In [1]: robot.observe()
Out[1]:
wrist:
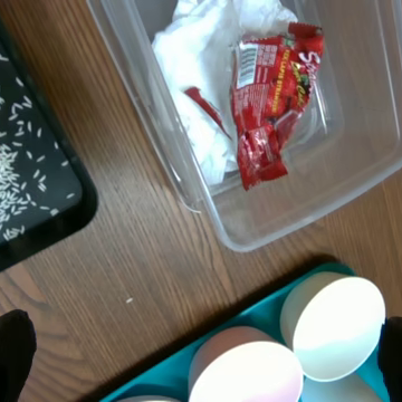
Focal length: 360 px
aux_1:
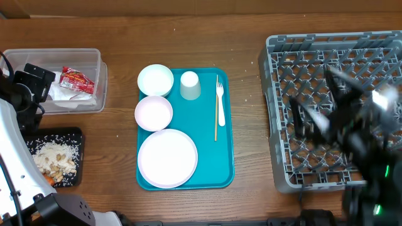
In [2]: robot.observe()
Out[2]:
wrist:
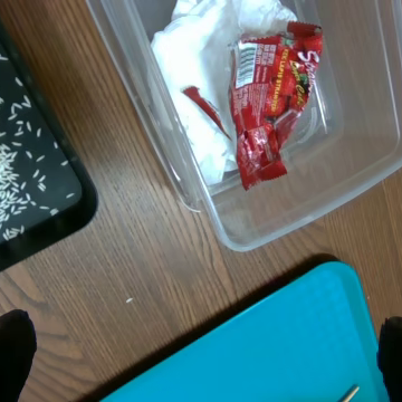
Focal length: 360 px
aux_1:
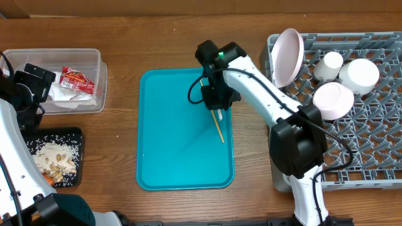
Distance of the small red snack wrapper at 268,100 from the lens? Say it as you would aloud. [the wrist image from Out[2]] Eleven inches
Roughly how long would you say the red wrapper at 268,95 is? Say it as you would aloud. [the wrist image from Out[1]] Five inches
